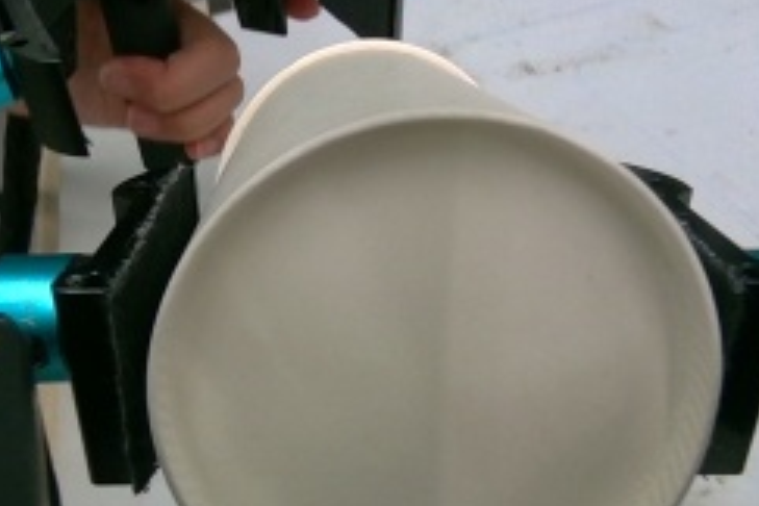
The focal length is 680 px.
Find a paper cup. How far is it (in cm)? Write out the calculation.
Location: (438, 357)
Endpoints: (190, 248), (681, 493)
Size in pixels = √((681 - 190)² + (493 - 248)²) = 549 px
Actual size ≈ 6.1 cm
Distance from the camera = focal length × actual size / size in pixels = 680 × 6.1 / 549 = 7.6 cm
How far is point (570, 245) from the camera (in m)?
0.071
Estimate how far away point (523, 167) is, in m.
0.069
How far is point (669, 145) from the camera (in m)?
0.336
